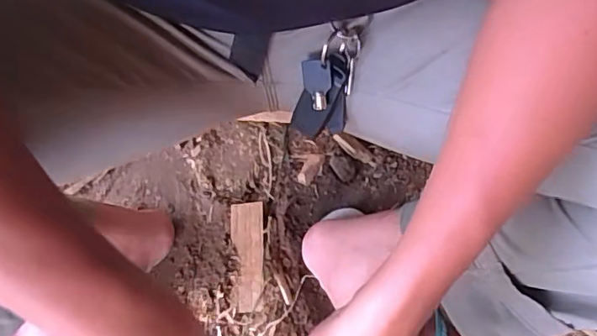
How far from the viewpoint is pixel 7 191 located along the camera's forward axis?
0.858 feet

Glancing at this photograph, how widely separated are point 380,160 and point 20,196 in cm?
45.1

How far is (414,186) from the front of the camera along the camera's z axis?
62.9 cm

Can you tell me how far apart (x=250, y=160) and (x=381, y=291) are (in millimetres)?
373

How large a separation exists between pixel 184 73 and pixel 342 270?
0.244m

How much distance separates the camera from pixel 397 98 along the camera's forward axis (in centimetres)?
40.0

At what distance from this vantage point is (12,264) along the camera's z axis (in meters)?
0.259

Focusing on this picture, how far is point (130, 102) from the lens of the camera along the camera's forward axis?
1.285ft

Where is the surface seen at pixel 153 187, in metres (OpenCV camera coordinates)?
(-0.181, 0.025, 0.666)

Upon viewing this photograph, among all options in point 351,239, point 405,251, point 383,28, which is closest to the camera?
point 405,251

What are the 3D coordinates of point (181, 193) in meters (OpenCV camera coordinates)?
(-0.145, 0.032, 0.658)

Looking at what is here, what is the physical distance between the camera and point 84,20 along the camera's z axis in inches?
14.74

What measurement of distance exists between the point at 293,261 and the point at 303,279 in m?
0.022

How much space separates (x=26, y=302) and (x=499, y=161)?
25.9 centimetres

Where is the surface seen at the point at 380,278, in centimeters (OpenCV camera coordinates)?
(4.8, 6.5, 31.4)

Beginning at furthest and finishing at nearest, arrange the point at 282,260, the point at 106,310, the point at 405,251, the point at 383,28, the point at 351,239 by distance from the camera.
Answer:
the point at 282,260, the point at 351,239, the point at 383,28, the point at 405,251, the point at 106,310

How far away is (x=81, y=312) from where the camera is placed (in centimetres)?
27.5

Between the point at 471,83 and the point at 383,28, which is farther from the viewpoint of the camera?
the point at 383,28

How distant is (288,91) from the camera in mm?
437

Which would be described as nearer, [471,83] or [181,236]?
[471,83]

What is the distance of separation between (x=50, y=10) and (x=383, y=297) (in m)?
0.288

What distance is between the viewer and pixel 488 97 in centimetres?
29.8
